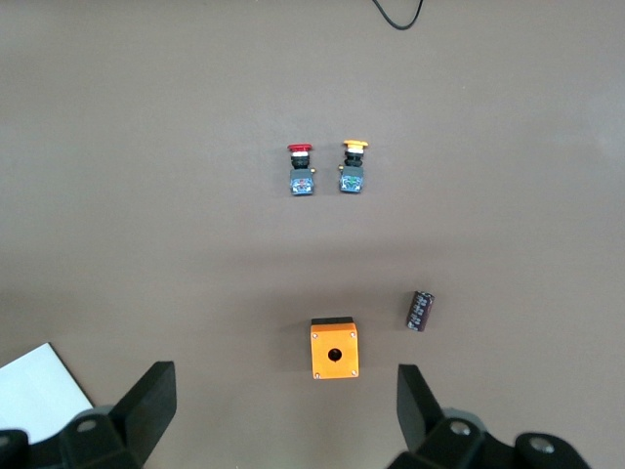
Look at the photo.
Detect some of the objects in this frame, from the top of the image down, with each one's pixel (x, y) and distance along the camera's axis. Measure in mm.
- yellow push button switch: [334, 341]; 589 mm
- white board: [39, 396]; 579 mm

